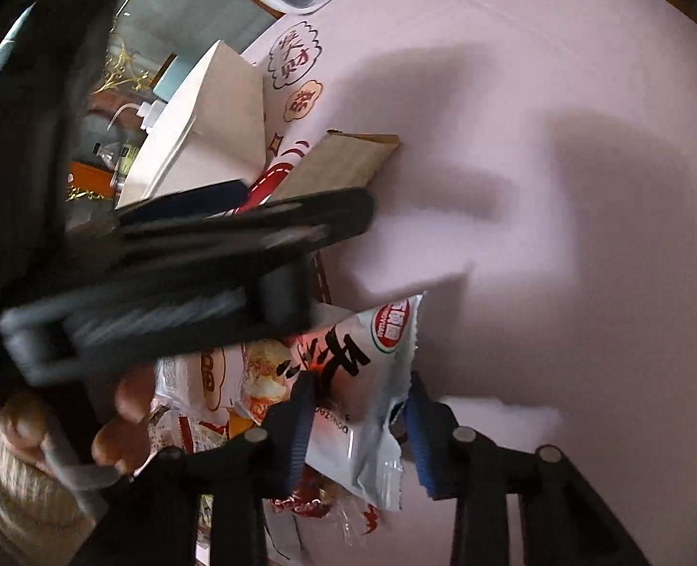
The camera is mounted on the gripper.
Prompt: Work out how far the surface at column 553, row 187 is from the surface at column 376, row 531. Give it in meters. Reply in plain English.
Response: Close to 0.199 meters.

Prompt: how far away is the surface at column 242, row 64 from the camera in this shot
Give it in meters. Reply in plain English.
Response: Looks like 0.270 meters.

Prompt: Of the surface at column 459, row 170 and the surface at column 570, row 339, which has the smaller depth? Reply in plain English.
Response: The surface at column 570, row 339 is the nearer one.

Prompt: Please tell me the depth of the surface at column 553, row 187 as seen from the camera. Give it in meters. Reply in plain English.
Response: Roughly 0.106 meters from the viewpoint.

Prompt: What's the distance between the surface at column 395, row 167 and the surface at column 421, row 263, in meters? Reply in plain English.
Response: About 0.062 meters.

Prompt: What's the camera depth reading for the surface at column 421, row 263, in meters? Reply in plain English.
Response: 0.140 meters, roughly.

Prompt: How far does the surface at column 376, row 531 lie from the point of view of this shot, in meters? Reply in plain English.
Response: The depth is 0.120 meters.

